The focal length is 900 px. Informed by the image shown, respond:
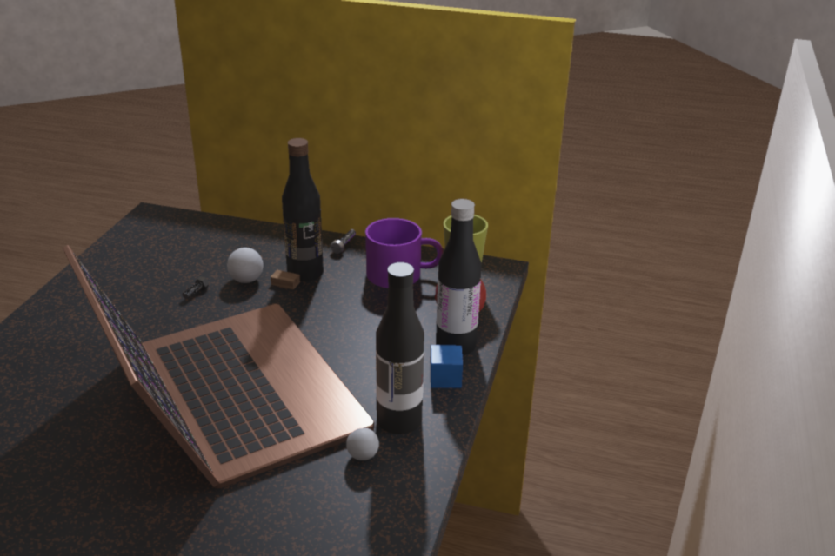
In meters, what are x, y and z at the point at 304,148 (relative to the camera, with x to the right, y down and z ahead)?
(-0.170, -0.196, 1.349)

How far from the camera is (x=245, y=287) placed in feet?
4.709

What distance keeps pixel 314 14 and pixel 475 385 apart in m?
0.793

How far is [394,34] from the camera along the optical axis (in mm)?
1616

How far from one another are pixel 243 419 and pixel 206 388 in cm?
8.4

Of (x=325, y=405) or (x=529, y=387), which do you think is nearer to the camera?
(x=325, y=405)

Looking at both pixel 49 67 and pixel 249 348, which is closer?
pixel 249 348

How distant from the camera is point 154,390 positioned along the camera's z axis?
40.19 inches

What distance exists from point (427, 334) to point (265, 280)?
29.8 centimetres

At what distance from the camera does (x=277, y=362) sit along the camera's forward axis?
4.108ft

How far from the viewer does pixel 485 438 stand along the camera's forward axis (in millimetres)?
2060

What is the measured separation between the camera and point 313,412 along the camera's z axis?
3.824ft

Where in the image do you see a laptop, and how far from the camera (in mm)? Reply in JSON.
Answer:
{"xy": [233, 387], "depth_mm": 1203}

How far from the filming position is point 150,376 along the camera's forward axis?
1075mm

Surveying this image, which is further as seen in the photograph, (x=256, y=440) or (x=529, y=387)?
(x=529, y=387)

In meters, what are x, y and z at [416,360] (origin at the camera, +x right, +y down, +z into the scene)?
(-0.002, 0.101, 1.096)

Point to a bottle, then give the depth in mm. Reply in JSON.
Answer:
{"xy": [302, 215], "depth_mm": 1388}

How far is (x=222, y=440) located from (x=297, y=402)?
0.371 feet

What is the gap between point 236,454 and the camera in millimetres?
1095
